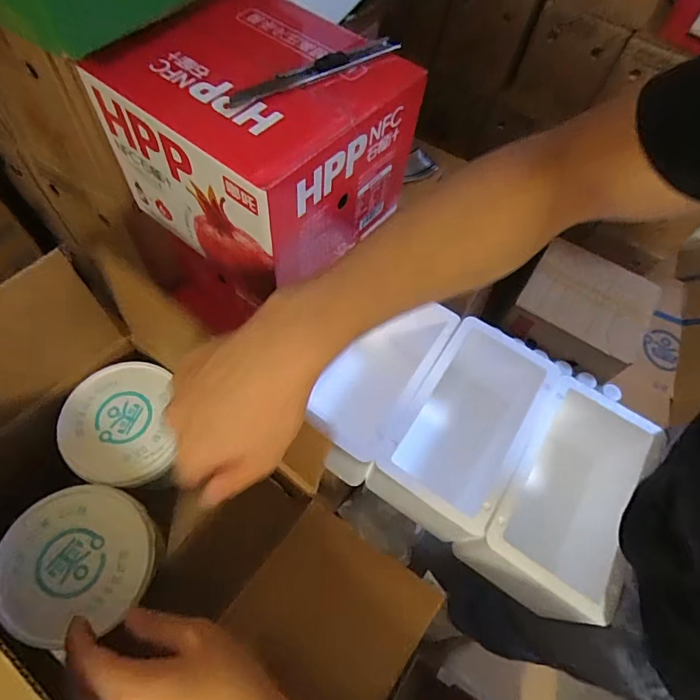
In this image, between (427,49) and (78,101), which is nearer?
(78,101)

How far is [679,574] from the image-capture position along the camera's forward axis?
0.46m

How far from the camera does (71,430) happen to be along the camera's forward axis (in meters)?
0.44

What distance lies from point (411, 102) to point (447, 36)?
1.941 feet

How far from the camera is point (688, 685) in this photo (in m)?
0.42

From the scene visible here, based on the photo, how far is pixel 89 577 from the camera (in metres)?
0.39

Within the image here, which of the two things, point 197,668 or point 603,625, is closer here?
point 197,668

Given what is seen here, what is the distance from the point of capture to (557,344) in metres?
0.96

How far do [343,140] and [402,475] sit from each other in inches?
16.45

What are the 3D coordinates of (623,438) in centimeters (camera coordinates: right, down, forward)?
(43.6, 14.0, 73.3)

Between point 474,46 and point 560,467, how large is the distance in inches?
31.86

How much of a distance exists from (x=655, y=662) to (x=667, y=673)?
16mm

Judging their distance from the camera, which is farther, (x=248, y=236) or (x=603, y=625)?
(x=603, y=625)

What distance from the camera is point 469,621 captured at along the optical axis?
3.611ft

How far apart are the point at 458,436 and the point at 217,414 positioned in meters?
0.61

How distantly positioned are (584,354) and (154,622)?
0.91 metres

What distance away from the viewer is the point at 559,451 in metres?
0.76

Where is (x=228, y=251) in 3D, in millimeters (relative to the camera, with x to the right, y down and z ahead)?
(-121, -98, 446)

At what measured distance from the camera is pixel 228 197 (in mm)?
371

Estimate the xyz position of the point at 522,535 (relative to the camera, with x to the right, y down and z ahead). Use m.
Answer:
(0.282, 0.304, 0.758)

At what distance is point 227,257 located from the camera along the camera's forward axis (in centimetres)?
45.6

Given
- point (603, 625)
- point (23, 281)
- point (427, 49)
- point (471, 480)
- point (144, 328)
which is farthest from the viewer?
point (427, 49)

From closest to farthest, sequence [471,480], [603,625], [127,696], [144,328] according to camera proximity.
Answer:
[127,696]
[144,328]
[603,625]
[471,480]
